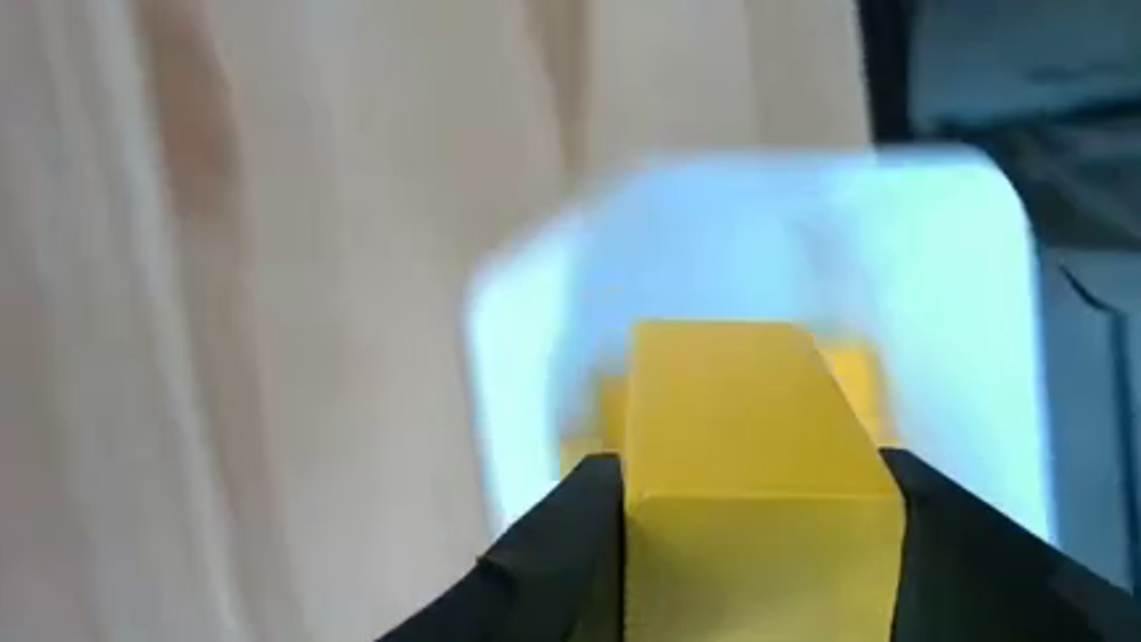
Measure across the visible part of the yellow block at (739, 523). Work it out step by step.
True size ~ 2.9 cm
Edges: (627, 523), (901, 523)
Apparent size = 901 - 627 = 274 px
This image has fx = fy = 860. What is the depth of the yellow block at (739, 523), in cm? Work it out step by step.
Distance = focal length * true size / apparent size = 860 * 2.9 / 274 = 9.1 cm
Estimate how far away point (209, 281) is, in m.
0.21
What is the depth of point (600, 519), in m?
0.09
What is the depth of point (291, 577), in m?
0.22
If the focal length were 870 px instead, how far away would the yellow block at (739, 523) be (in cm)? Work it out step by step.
Distance = focal length * true size / apparent size = 870 * 2.9 / 274 = 9.2 cm
